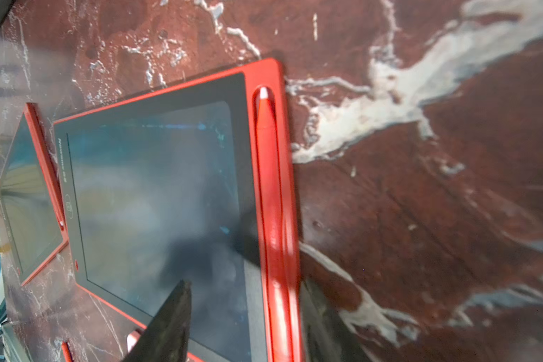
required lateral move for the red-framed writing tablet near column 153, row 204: Left.
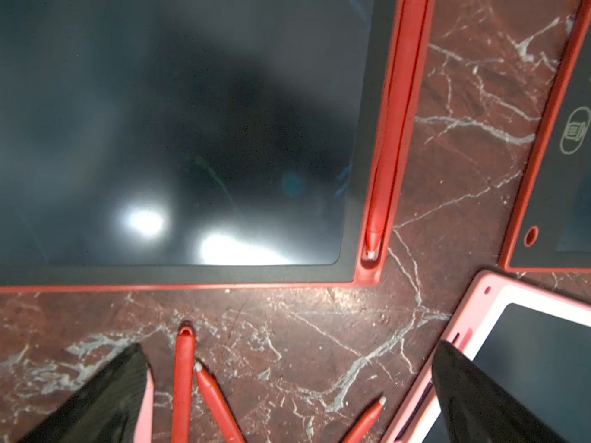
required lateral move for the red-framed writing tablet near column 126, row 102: Left.
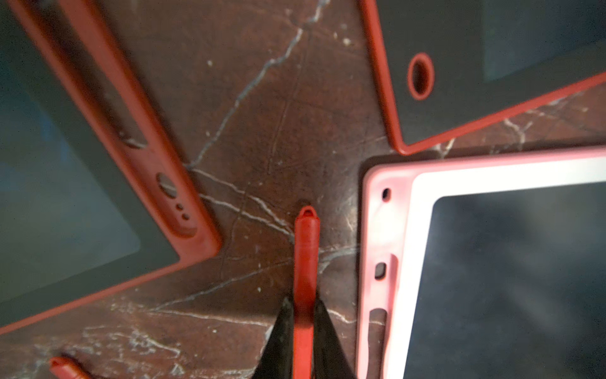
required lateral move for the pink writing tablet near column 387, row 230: Right.
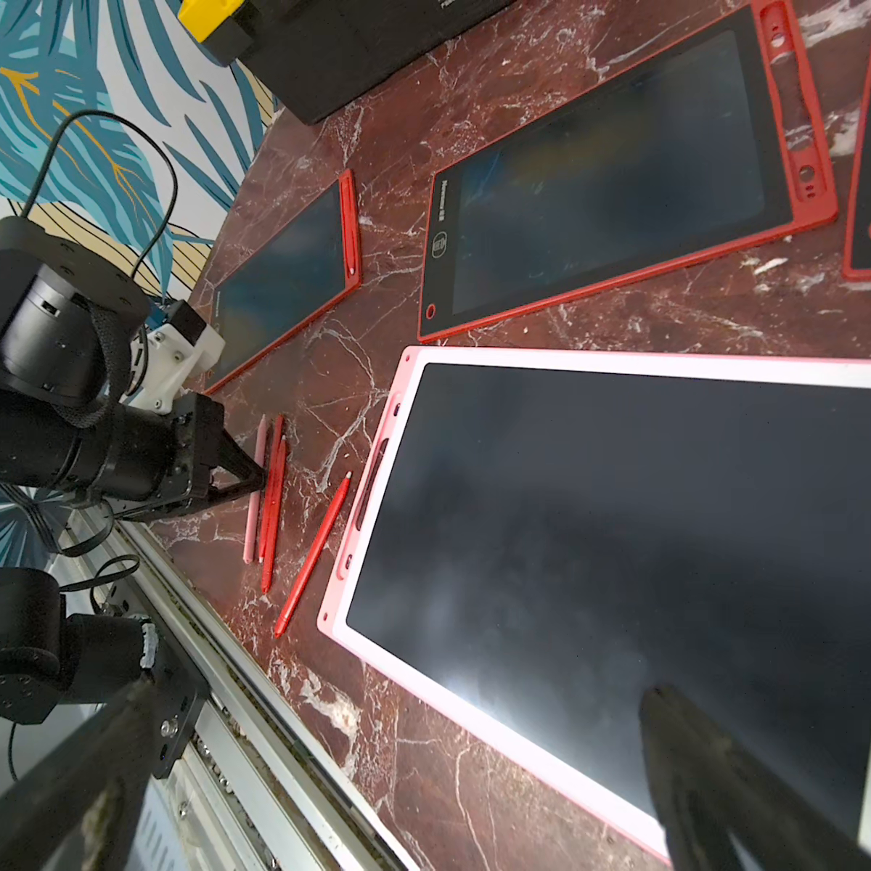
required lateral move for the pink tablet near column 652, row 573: Right.
